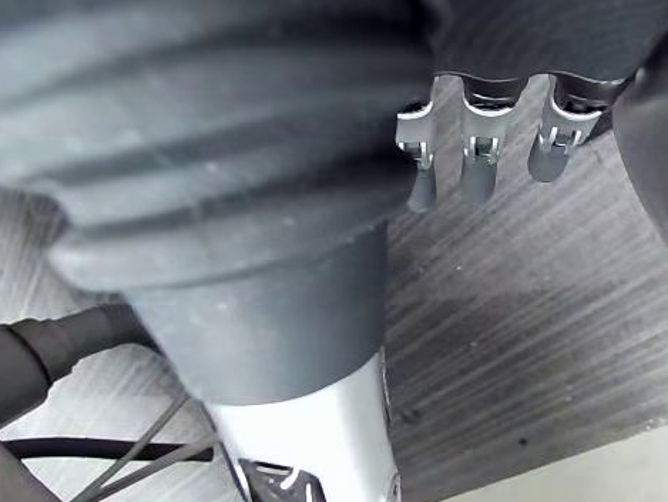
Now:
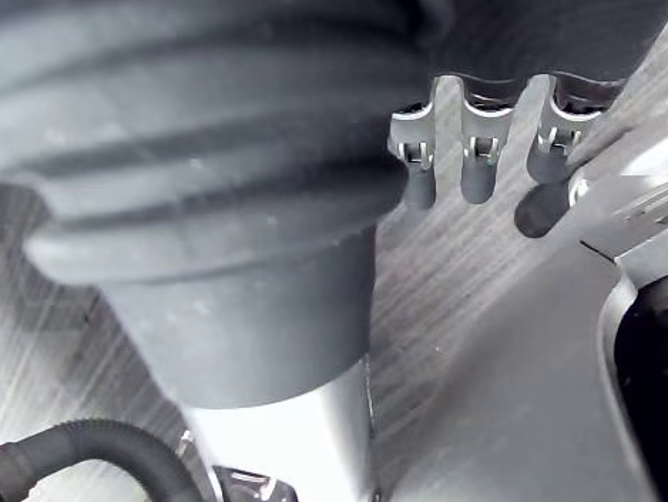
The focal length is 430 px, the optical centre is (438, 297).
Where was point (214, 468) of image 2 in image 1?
on the gripper
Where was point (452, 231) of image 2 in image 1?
hidden
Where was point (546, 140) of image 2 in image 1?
on the gripper
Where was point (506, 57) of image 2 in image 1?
on the gripper
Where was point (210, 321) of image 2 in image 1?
on the gripper
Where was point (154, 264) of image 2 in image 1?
on the gripper
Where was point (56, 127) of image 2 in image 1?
on the gripper
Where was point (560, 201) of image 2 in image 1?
hidden
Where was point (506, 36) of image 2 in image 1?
on the gripper
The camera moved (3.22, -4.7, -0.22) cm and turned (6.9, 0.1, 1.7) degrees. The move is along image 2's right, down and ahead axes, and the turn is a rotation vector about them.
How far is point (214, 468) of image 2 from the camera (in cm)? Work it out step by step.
In image 1: it moves with the camera, so can't triangulate
Estimated depth: about 6.7 cm
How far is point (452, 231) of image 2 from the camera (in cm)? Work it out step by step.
In image 1: hidden, so can't triangulate
Estimated depth: about 65.9 cm
